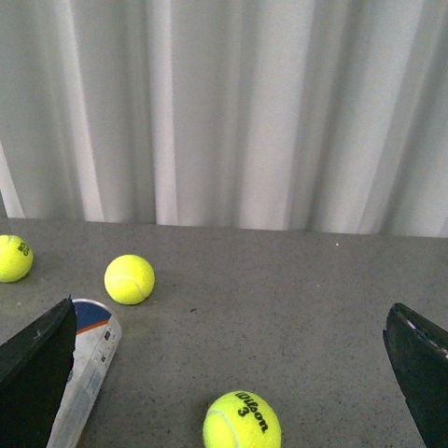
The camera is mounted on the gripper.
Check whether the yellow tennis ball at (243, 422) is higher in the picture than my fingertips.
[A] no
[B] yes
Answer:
[A]
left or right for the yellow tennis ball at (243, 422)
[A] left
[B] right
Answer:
[B]
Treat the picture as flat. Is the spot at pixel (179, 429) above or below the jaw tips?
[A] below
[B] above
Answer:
[A]
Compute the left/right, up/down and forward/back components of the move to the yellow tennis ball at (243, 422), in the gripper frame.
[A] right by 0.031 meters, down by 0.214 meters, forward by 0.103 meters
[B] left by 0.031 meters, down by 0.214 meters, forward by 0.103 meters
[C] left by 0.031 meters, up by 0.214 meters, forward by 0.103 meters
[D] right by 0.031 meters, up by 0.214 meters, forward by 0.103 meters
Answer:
[A]
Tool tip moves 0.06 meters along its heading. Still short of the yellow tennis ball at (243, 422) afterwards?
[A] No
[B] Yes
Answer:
[B]
